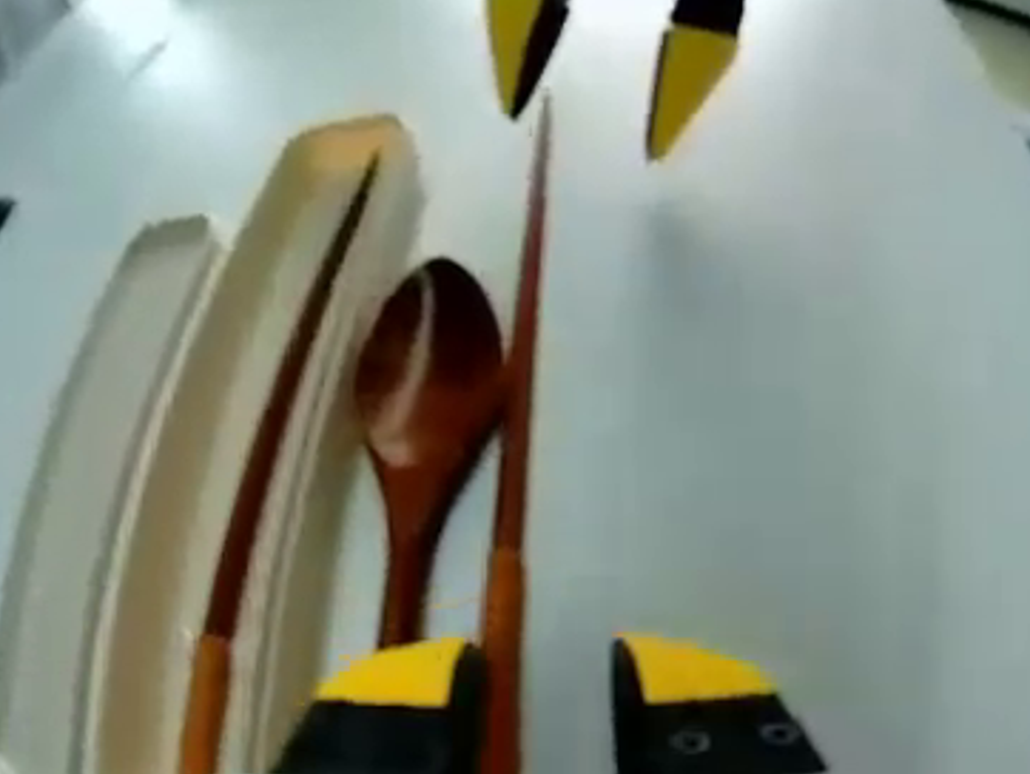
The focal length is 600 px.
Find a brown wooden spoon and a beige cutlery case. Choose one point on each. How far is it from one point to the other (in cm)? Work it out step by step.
Brown wooden spoon: pixel (422, 374), depth: about 14.5 cm
Beige cutlery case: pixel (334, 211), depth: about 19.9 cm
Offset in the image plane: about 7.5 cm
Depth offset = 19.9 - 14.5 = 5.4 cm
Total distance = sqrt(offset in the image plane^2 + depth offset^2) = sqrt(7.5^2 + 5.4^2) = 9.2 cm
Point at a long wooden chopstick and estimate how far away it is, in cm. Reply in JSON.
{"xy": [516, 445], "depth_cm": 14.6}
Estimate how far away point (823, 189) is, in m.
0.178
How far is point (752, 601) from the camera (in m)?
0.122
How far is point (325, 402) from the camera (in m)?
0.142
